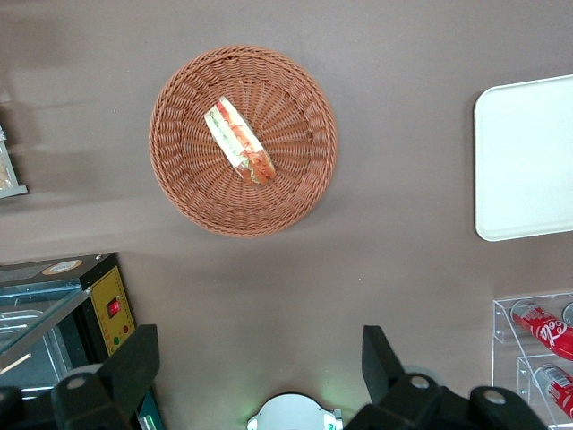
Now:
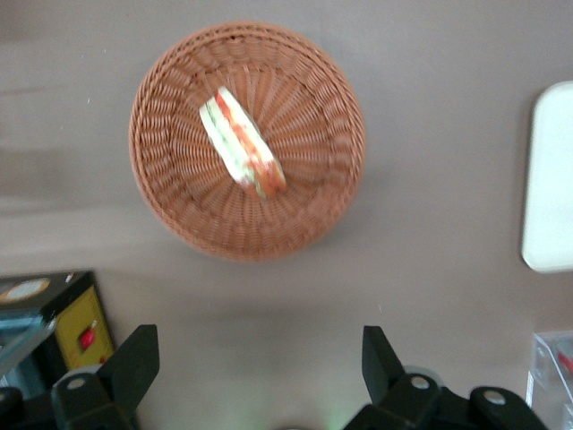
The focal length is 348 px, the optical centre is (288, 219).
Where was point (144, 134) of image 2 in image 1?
[161, 136]
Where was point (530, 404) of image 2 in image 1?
[494, 362]
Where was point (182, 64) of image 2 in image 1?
[190, 80]
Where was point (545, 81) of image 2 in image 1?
[481, 84]
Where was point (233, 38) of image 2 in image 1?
[230, 58]
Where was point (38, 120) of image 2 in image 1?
[74, 128]
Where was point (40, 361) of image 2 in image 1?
[78, 320]
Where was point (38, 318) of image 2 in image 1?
[78, 284]
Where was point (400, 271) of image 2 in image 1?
[375, 246]
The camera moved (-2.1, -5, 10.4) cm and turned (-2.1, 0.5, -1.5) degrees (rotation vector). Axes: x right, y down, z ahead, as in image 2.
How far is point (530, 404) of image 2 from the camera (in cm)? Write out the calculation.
Same point in image 1: (494, 362)
Lens distortion: small
With the camera's turn undone = (494, 362) rotated by (2.1, -0.5, 1.5) degrees = (483, 352)
Parallax in y = 352 - 404 = -52 px
Pixels from centre = 352 - 219 = 133 px
Depth = (focal length * move down - pixels from centre * move ahead) / parallax = (348 * (-5) - 133 * 10.4) / (-52) = (-1740 - 1383.2) / (-52) = -3123.2 / (-52) = 60.1 cm
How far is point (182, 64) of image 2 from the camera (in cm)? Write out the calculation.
Same point in image 1: (190, 80)
Lens distortion: small
With the camera's turn undone = (190, 80) rotated by (2.1, -0.5, 1.5) degrees = (189, 62)
Parallax in x = 189 - 182 = 7 px, too small to triangulate
Estimated depth: about 41.6 cm
